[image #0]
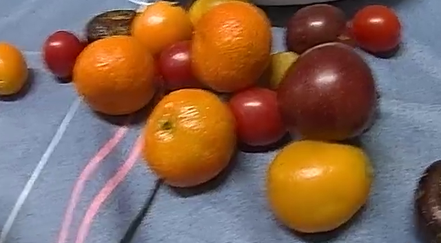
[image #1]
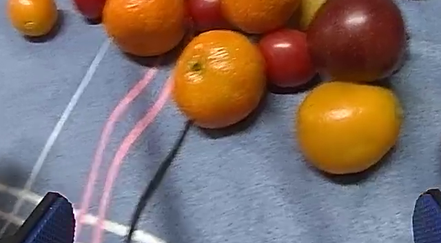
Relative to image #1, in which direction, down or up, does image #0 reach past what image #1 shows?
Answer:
Up
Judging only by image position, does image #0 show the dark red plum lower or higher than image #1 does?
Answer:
Lower
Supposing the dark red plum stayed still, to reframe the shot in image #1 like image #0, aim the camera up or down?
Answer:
Up
